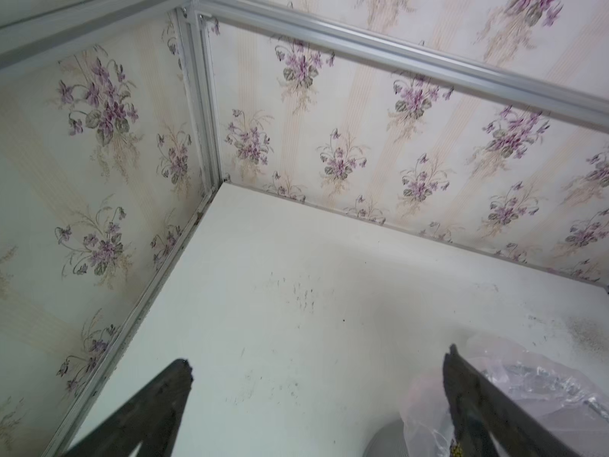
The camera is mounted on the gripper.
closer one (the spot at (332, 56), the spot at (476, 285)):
spot at (332, 56)
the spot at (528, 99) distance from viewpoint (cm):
41.5
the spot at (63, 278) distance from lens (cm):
36.7
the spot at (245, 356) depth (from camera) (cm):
46.1
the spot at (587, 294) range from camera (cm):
65.9
